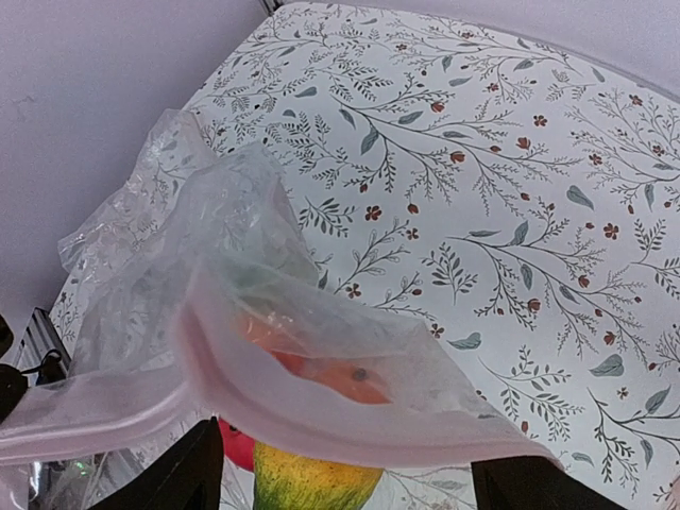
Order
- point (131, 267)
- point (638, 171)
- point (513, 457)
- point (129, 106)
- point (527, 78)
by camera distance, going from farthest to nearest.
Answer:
point (129, 106), point (131, 267), point (527, 78), point (638, 171), point (513, 457)

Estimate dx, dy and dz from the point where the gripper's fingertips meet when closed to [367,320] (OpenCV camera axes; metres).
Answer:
(0.021, 0.006, 0.218)

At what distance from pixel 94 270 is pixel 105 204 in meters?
0.113

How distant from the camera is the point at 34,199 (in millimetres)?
410

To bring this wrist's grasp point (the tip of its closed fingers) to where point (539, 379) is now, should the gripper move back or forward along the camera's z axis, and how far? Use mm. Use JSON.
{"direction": "forward", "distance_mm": 160}

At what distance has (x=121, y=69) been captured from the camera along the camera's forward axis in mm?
450

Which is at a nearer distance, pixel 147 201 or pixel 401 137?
pixel 401 137

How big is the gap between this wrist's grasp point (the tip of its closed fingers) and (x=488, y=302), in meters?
0.232

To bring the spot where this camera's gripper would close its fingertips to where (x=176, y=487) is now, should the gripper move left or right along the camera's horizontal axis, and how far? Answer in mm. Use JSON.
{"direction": "left", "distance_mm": 38}

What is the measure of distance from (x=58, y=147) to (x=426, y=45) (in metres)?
0.555

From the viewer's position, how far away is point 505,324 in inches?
10.97

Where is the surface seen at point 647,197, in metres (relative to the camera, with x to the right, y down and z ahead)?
(0.308, -0.056, 0.271)

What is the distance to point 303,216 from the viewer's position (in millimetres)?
374

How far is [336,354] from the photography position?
0.284 metres

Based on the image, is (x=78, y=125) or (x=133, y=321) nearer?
(x=133, y=321)

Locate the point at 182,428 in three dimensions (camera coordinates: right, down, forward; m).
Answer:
(-0.164, 0.180, 0.318)

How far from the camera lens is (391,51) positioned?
1.424ft

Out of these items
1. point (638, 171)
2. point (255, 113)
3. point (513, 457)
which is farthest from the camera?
point (255, 113)

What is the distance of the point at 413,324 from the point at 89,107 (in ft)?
1.804

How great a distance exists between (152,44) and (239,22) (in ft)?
0.618

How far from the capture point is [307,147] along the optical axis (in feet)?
1.338

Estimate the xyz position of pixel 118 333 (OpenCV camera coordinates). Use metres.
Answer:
(-0.270, 0.096, 0.374)

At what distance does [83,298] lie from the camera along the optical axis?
0.440 metres

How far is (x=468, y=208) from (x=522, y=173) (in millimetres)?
69

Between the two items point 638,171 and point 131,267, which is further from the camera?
point 131,267

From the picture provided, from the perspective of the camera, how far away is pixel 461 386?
0.272 meters

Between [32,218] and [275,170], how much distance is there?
0.403m
